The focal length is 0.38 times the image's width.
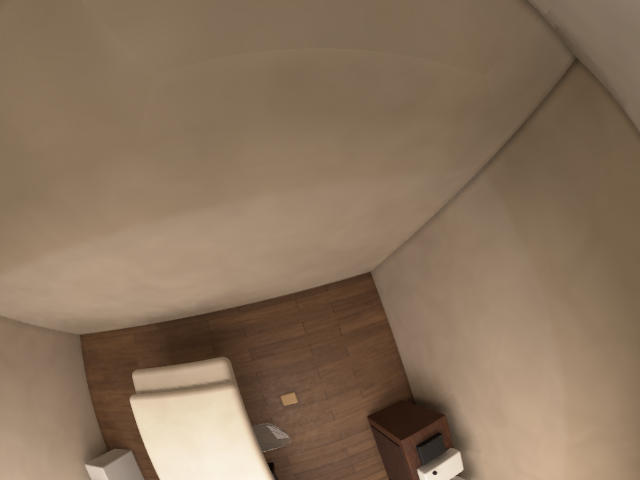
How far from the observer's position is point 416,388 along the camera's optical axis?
222.7cm

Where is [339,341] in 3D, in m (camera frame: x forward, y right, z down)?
(2.482, 0.211, 1.099)

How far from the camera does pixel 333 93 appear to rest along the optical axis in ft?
1.685

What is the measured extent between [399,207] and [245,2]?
1210 mm

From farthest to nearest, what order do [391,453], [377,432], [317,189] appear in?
[377,432] > [391,453] > [317,189]

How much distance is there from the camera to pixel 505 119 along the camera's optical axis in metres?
0.744

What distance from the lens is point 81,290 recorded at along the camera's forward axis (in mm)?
940

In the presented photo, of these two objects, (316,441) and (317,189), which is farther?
(316,441)

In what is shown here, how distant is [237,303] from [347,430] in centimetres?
183.1

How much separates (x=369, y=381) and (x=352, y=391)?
0.721ft

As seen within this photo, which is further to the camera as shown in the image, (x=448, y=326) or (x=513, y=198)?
(x=448, y=326)

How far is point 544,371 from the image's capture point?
0.809m

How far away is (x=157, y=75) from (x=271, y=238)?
0.908 metres

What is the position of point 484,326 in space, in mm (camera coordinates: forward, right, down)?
(1293, 1091, 574)

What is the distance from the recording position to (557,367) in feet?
2.386

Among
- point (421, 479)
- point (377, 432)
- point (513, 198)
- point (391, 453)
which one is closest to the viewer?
point (513, 198)

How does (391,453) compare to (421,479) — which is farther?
(391,453)

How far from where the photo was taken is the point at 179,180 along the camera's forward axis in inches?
23.86

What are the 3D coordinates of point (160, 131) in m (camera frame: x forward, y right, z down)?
(0.438, -0.366, -0.249)

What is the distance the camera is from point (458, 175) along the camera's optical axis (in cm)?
113.7

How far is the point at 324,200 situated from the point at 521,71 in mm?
943

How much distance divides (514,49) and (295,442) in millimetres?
3226

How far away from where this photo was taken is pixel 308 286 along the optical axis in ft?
8.339
